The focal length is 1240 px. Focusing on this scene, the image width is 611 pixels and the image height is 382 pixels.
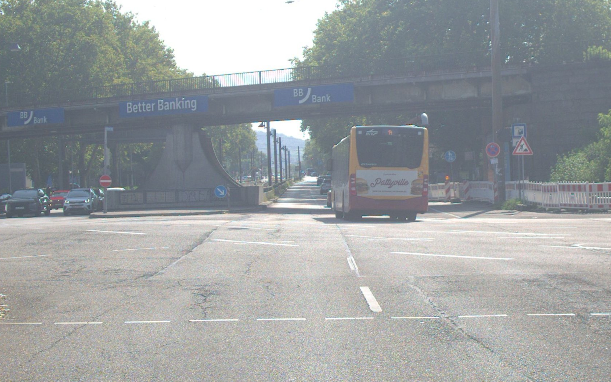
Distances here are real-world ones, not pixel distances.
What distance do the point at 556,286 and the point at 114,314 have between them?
5.99m

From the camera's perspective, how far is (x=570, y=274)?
18.4 m

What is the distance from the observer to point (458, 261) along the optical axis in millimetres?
21509

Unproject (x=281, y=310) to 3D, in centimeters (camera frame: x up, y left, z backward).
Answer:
(-135, 28, -1416)

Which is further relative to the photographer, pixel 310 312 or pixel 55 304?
pixel 55 304

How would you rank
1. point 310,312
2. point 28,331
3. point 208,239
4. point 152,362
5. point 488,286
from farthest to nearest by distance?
point 208,239
point 488,286
point 310,312
point 28,331
point 152,362

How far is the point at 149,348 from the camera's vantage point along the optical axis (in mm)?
11241

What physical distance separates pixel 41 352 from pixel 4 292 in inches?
230

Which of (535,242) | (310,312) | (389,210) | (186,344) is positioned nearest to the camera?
(186,344)

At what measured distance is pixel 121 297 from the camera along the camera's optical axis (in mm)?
16036

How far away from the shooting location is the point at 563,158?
57.2m

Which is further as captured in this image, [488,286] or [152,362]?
[488,286]

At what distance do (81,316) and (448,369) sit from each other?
5626 mm

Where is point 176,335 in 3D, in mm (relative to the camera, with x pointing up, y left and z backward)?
(-1391, 1243, -12025)

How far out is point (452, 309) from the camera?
14.2 meters

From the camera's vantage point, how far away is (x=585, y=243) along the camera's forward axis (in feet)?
84.5

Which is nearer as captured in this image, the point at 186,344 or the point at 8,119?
the point at 186,344

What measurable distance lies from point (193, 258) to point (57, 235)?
867 centimetres

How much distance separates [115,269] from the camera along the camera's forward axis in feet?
67.6

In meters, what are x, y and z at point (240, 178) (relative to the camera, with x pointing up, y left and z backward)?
(0.74, 3.99, -75.65)

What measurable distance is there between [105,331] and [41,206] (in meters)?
59.1

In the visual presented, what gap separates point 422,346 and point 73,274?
33.5 feet

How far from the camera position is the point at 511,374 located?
946 cm
